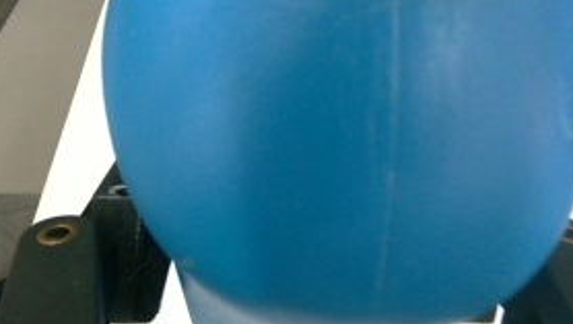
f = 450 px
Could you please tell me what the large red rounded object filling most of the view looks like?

The large rounded object is actually blue rather than red, and its surface looks smooth.

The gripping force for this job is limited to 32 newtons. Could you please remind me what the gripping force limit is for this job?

32 newtons.

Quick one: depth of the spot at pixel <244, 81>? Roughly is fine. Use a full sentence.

The image puts the spot at pixel <244, 81> at a depth of 5cm.

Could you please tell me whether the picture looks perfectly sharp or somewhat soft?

Somewhat soft.

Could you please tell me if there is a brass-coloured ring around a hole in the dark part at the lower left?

Yes, a brass-coloured ring surrounds a hole in that dark part.

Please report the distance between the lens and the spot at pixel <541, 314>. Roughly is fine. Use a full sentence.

Looking through the camera, the spot at pixel <541, 314> is about 7cm away.

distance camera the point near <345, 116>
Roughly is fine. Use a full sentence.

The camera sees the point near <345, 116> at a depth of 5cm.

